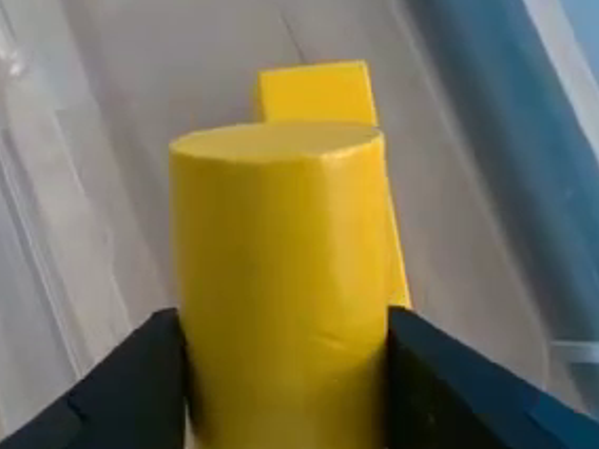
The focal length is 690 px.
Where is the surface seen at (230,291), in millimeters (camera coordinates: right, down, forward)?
(-9, 9, 87)

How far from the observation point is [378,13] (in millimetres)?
205

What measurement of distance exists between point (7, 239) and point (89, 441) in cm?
12.6

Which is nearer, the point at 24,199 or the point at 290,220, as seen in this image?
the point at 290,220

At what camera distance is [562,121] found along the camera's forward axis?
19.2 cm

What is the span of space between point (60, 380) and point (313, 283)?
11.2cm

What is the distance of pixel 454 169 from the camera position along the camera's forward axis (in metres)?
0.202

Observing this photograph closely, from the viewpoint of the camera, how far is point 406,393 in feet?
0.290

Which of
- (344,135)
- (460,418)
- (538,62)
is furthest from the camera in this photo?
(538,62)

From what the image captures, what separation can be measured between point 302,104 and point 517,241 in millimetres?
77

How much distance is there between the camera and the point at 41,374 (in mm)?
171

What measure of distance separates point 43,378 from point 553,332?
139 mm

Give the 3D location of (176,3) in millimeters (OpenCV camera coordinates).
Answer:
(-36, -64, 194)

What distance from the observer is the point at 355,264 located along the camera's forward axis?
3.47 inches

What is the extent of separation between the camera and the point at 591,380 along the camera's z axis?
19.9 cm

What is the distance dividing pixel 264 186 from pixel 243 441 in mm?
35

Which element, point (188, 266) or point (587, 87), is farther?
point (587, 87)

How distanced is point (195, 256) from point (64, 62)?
0.120 meters

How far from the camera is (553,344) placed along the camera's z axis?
19.9 centimetres

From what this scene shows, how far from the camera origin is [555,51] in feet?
0.643

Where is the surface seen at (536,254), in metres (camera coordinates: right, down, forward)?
(0.065, 0.008, 0.200)

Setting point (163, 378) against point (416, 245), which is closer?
point (163, 378)

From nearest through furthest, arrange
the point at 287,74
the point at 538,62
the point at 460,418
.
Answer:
1. the point at 460,418
2. the point at 287,74
3. the point at 538,62
